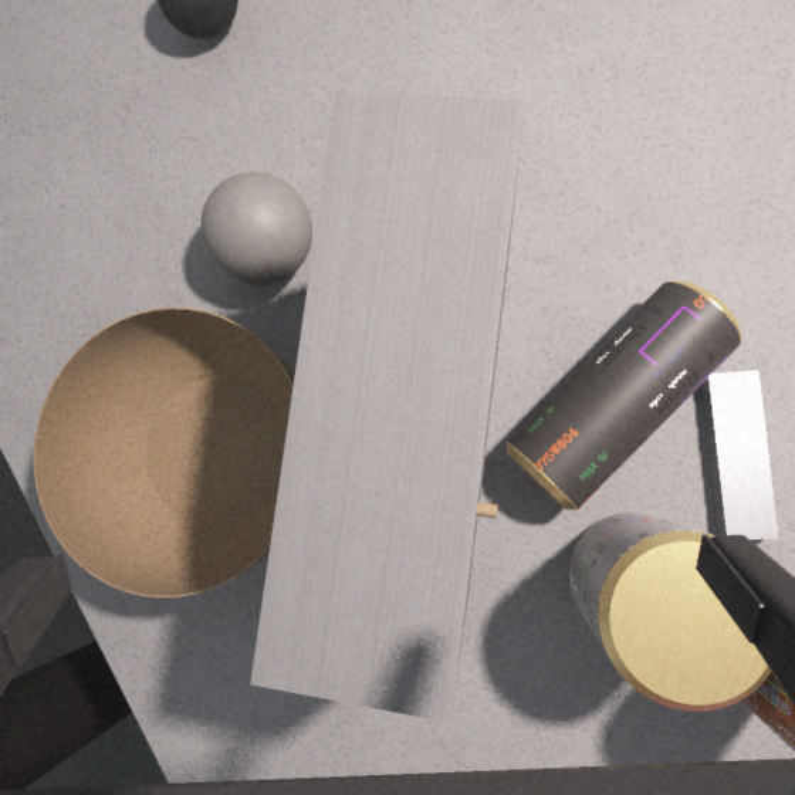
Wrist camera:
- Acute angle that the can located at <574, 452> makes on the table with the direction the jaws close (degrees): 44
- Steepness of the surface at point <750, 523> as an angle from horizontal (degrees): 0
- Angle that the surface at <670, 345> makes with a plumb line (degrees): 87
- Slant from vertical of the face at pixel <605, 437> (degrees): 73
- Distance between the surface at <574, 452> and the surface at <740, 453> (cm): 10
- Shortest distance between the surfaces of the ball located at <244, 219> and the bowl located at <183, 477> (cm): 3
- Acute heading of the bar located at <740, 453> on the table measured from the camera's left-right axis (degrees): 87
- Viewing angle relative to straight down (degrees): 10
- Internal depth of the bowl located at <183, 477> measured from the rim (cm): 7
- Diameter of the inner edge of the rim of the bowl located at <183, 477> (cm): 15
